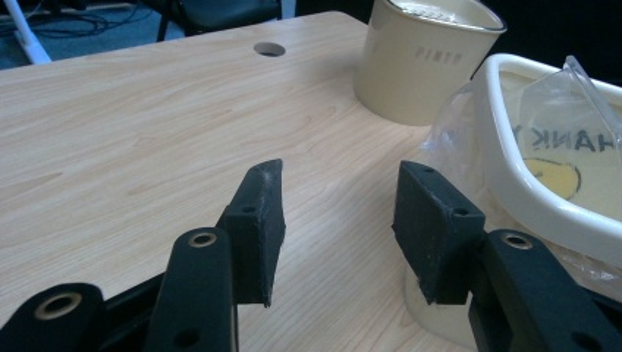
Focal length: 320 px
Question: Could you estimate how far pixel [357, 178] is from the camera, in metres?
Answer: 0.329 metres

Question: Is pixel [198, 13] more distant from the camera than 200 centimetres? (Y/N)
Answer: N

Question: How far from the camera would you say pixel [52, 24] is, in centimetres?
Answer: 163.4 centimetres

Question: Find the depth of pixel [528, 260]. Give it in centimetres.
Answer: 6.4 centimetres

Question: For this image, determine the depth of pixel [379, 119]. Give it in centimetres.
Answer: 40.8 centimetres

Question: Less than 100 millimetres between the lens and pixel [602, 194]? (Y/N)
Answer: N

